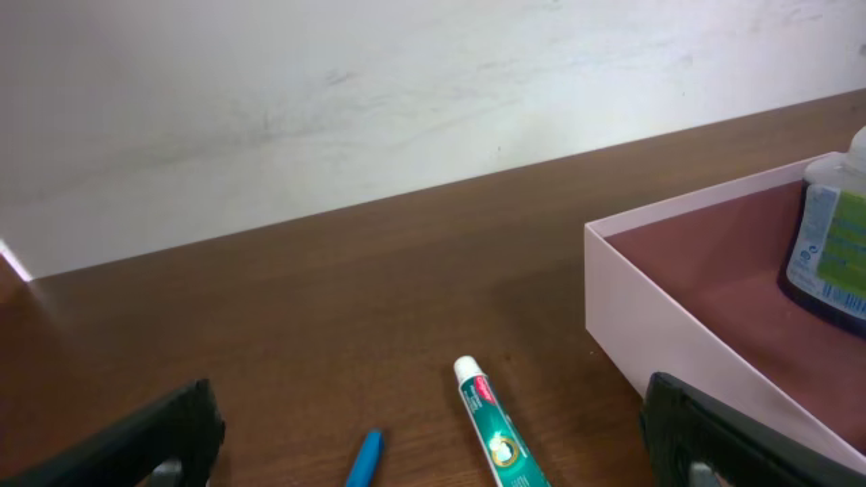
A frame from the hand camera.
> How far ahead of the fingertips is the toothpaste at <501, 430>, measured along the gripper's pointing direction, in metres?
0.109 metres
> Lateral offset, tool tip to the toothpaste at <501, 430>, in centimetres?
3.9 centimetres to the right
